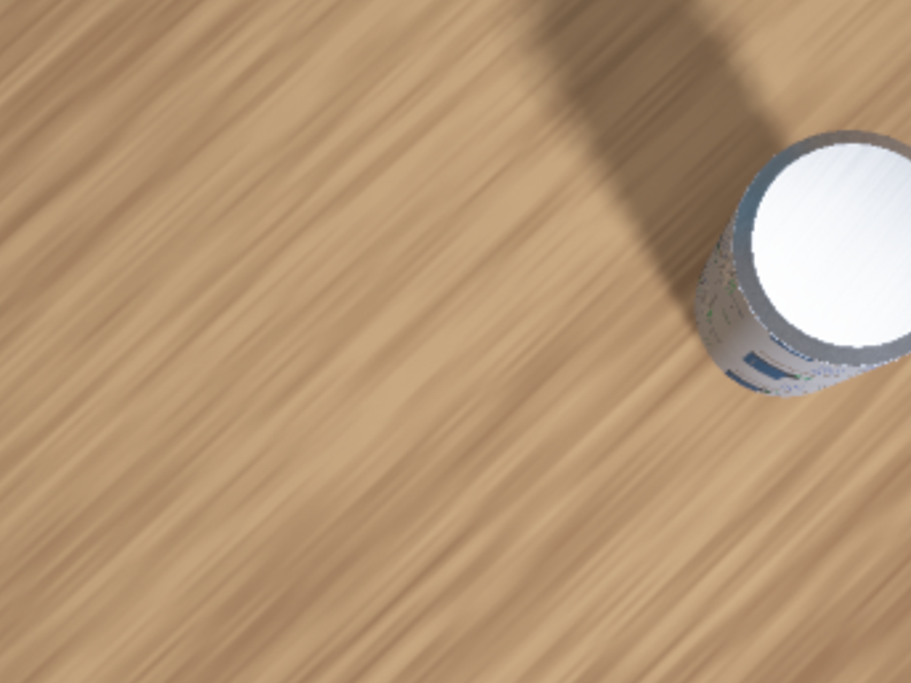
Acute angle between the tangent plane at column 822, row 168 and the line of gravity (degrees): 90
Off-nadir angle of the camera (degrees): 7
